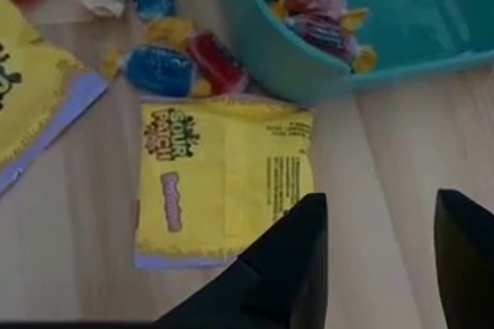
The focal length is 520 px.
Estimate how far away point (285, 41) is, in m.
0.179
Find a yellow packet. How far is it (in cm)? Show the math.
Pixel: (225, 174)
Edge pixels: (140, 181), (312, 181)
Apparent size = 312 - 140 = 172 px
Real size ≈ 7.5 cm
Depth = focal length × real size / apparent size = 520 × 7.5 / 172 = 22.7 cm
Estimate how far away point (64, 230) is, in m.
0.209
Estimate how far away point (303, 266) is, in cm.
7.2
